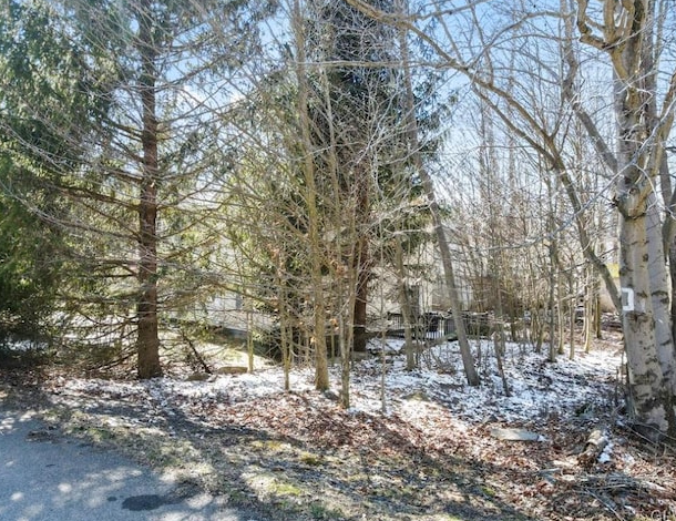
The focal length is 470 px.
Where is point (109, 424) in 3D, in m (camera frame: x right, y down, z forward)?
(-2.45, 1.75, 5.07)

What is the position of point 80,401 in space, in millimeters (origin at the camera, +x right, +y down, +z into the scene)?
(-3318, 1819, 6085)

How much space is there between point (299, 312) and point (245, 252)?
1.30m

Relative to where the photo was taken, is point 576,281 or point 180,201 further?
point 576,281

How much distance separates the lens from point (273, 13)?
21.4ft

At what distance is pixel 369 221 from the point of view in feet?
22.1

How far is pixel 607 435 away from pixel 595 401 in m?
1.64

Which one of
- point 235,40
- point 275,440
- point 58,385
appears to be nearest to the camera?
point 275,440

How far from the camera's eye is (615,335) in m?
14.2

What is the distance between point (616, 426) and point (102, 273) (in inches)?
292

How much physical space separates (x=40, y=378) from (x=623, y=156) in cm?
824

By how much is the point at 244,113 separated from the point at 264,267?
7.33 ft

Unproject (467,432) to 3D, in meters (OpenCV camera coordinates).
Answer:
(1.61, 2.15, 5.87)

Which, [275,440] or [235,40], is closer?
[275,440]

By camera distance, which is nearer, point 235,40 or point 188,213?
point 235,40

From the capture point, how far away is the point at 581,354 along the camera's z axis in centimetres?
1097

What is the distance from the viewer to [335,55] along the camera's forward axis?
6323 millimetres

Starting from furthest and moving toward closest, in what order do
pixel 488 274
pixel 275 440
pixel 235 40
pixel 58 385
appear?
pixel 488 274 → pixel 58 385 → pixel 235 40 → pixel 275 440

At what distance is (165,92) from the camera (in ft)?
23.6

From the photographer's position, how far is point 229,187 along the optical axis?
6343mm

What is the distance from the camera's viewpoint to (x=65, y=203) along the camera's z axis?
705 cm

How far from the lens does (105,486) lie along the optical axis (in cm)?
356

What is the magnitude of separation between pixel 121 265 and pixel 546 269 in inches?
318
